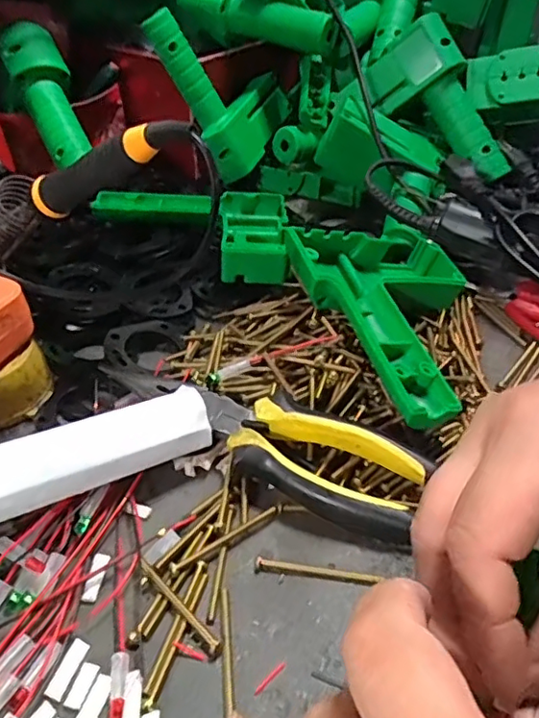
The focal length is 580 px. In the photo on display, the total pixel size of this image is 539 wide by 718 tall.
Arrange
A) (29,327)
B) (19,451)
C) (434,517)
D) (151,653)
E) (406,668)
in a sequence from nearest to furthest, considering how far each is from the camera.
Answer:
1. (406,668)
2. (434,517)
3. (151,653)
4. (19,451)
5. (29,327)

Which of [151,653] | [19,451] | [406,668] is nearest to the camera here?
[406,668]

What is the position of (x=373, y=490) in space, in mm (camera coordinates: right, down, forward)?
(52, 66, 292)

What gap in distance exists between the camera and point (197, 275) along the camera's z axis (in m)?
0.431

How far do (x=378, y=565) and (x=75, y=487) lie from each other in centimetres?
14.1

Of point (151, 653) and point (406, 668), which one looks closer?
point (406, 668)

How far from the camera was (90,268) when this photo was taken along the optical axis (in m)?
0.418

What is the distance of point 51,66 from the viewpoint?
48.6 centimetres

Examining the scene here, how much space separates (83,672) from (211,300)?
246 mm

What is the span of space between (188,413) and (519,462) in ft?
0.560

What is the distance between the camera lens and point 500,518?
155 mm

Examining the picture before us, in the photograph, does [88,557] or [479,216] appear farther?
[479,216]

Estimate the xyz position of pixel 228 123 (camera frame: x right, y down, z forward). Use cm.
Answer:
(-3.8, -21.4, 52.7)

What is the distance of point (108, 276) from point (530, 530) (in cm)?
33.7

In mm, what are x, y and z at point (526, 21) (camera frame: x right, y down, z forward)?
(247, -325, 555)

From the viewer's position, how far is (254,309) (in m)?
0.396

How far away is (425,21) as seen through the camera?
495 millimetres

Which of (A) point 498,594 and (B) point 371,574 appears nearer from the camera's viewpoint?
(A) point 498,594

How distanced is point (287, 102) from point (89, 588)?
0.509 meters

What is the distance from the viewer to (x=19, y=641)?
23.6 centimetres

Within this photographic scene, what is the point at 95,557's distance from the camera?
0.879ft

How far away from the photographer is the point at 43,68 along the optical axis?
0.485 metres

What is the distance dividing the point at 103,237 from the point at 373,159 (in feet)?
0.757
